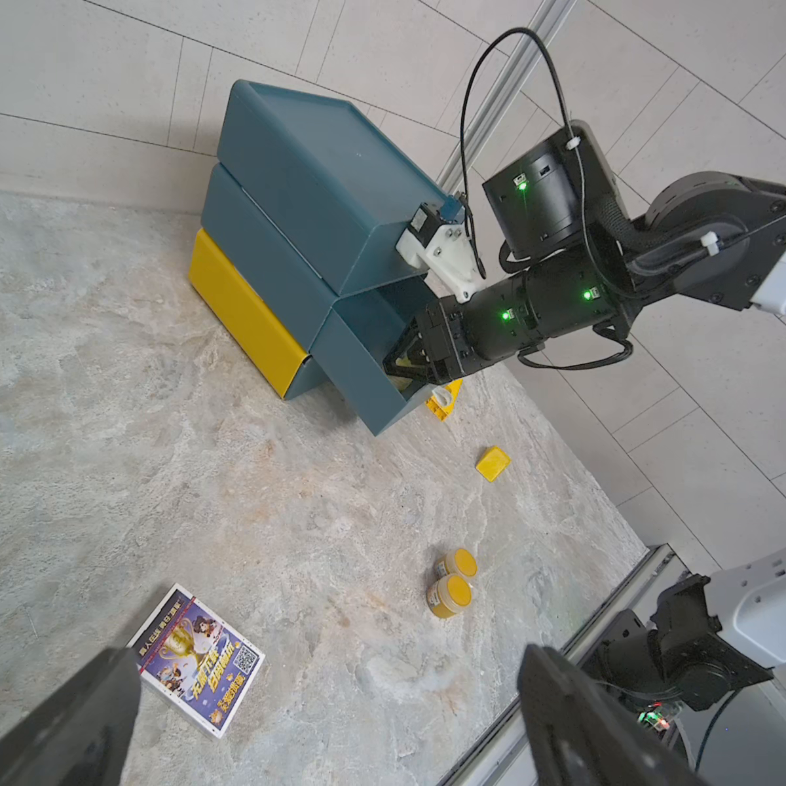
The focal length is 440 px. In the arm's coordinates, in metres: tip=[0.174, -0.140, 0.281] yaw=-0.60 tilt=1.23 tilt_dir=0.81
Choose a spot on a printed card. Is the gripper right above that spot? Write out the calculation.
Printed card: pixel (197, 660)
Going straight down, the gripper lands at: (153, 762)
Error right in the image: about 0.015 m
Error up in the image: about 0.056 m
Image right, in the arm's axes = (cos(yaw), sin(yaw)) = (cos(-0.60), sin(-0.60)) = (0.825, -0.565)
Image up, in the arm's axes = (-sin(yaw), cos(yaw)) = (0.565, 0.825)
Move = error right * image right + error up * image up = 0.015 * (0.825, -0.565) + 0.056 * (0.565, 0.825) = (0.044, 0.038) m
New position = tip + move = (0.174, -0.140) + (0.044, 0.038) = (0.218, -0.102) m
Distance to move = sqrt(0.044^2 + 0.038^2) = 0.058 m
Lined up (within 0.02 m)? 0.058 >= 0.02, so no
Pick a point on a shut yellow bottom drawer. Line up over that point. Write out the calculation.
Shut yellow bottom drawer: pixel (245, 313)
Going straight down, the gripper lands at: (153, 762)
Error right in the image: about -0.009 m, ignoring height (the point only appears right of the landing spot because of the viewpoint)
Error up in the image: about 0.365 m
Image right, in the arm's axes = (cos(yaw), sin(yaw)) = (cos(-0.60), sin(-0.60)) = (0.825, -0.565)
Image up, in the arm's axes = (-sin(yaw), cos(yaw)) = (0.565, 0.825)
Move = error right * image right + error up * image up = -0.009 * (0.825, -0.565) + 0.365 * (0.565, 0.825) = (0.199, 0.306) m
New position = tip + move = (0.174, -0.140) + (0.199, 0.306) = (0.373, 0.166) m
Distance to move = sqrt(0.199^2 + 0.306^2) = 0.365 m
Lined up already (within 0.02 m)? 0.365 >= 0.02, so no
